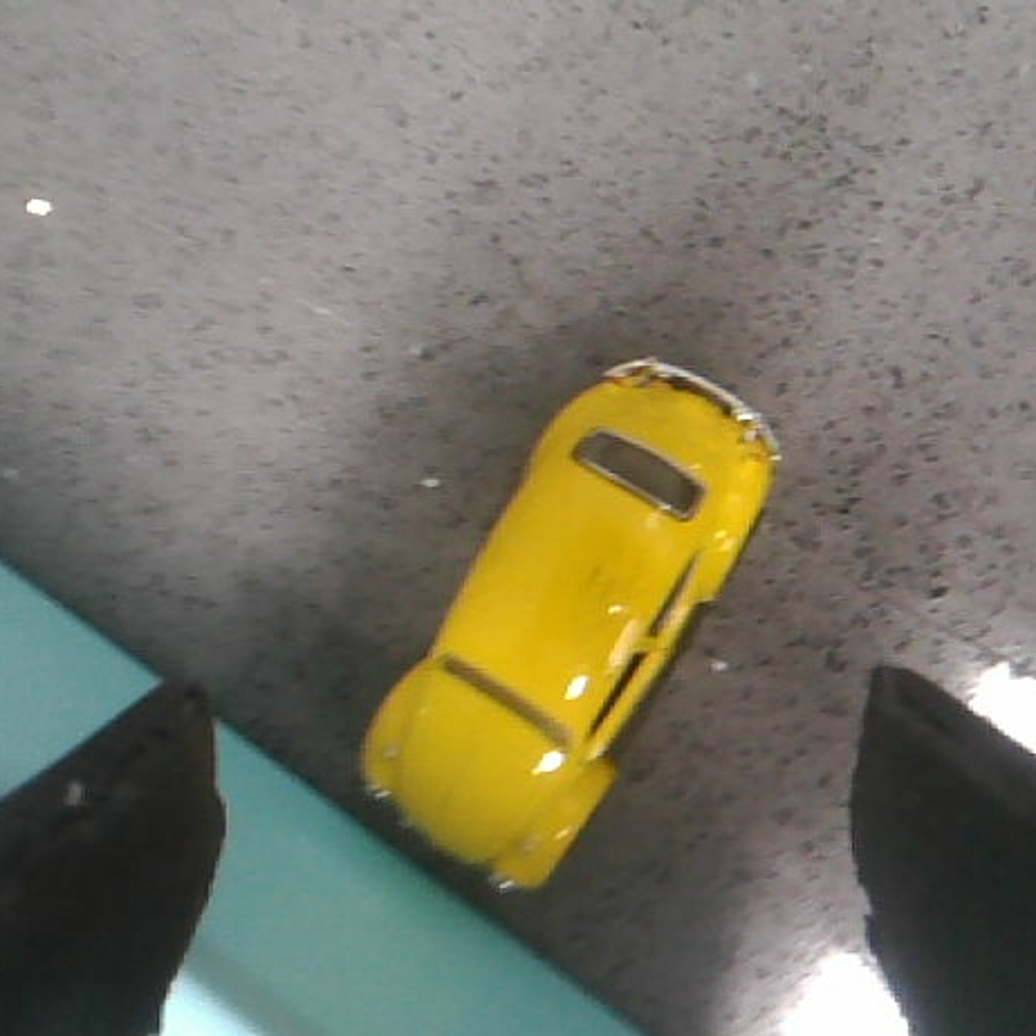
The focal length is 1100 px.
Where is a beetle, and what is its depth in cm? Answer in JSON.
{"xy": [570, 617], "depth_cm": 19.7}
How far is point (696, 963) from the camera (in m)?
0.224
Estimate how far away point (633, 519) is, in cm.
19.9
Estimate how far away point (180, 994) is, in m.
0.141
